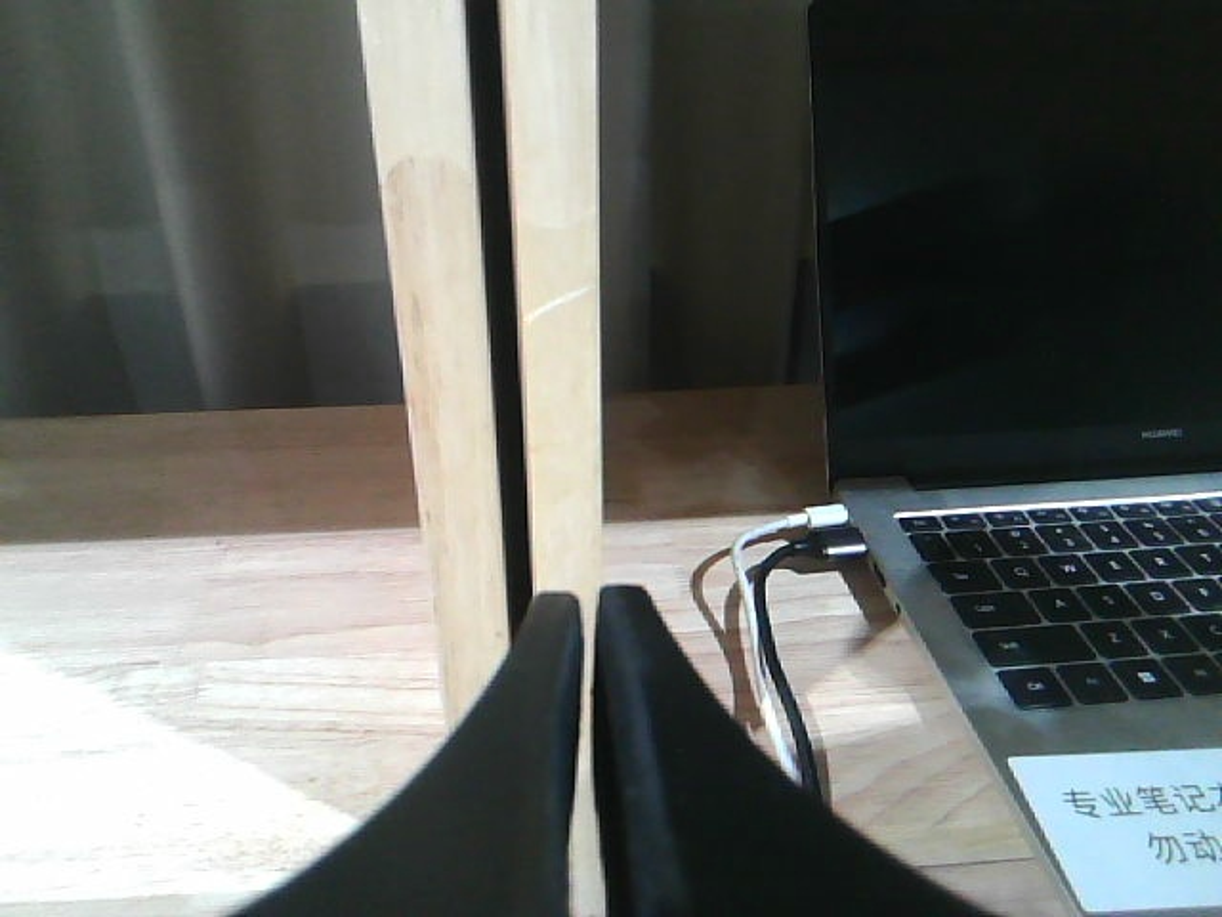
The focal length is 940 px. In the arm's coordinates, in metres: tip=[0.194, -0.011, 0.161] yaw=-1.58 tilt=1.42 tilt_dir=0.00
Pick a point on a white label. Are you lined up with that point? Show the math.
White label: at (1127, 831)
Where the gripper would land if it went straight down: below the picture
Error right in the picture ≈ 0.149 m
Error up in the picture ≈ 0.079 m
Picture right, in the arm's axes = (cos(yaw), sin(yaw)) = (cos(-1.58), sin(-1.58)) = (-0.009, -1.000)
Picture up, in the arm's axes = (-sin(yaw), cos(yaw)) = (1.000, -0.009)
Move = error right × picture right + error up × picture up = 0.149 × (-0.009, -1.000) + 0.079 × (1.000, -0.009) = (0.078, -0.150) m
Goal = tip + move = (0.194, -0.011) + (0.078, -0.150) = (0.272, -0.161) m
Distance to move = √(0.078² + (-0.150)²) = 0.169 m
Lined up (within 0.02 m)? 0.169 ≥ 0.02, so no
